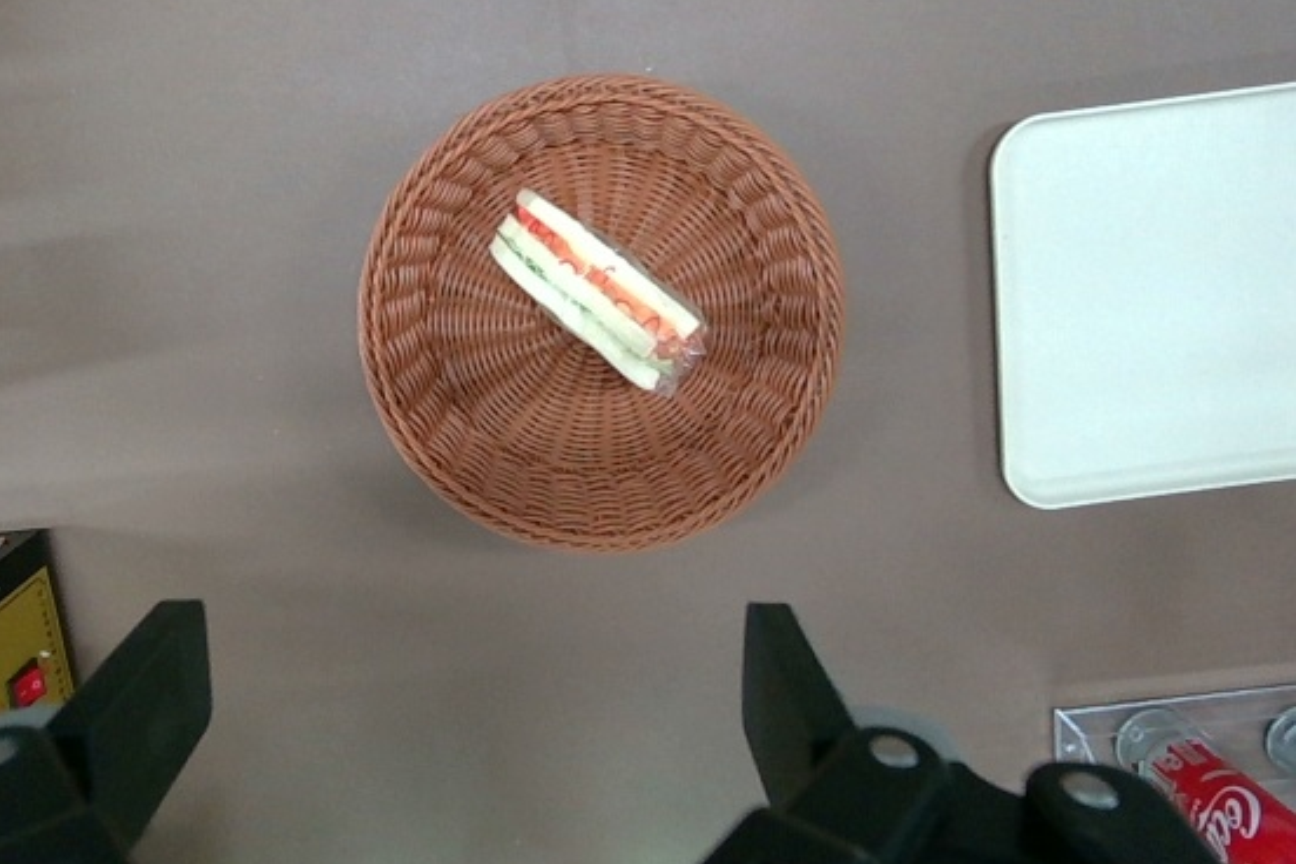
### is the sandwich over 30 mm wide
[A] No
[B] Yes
[B]

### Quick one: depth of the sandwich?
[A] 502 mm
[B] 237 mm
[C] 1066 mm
[A]

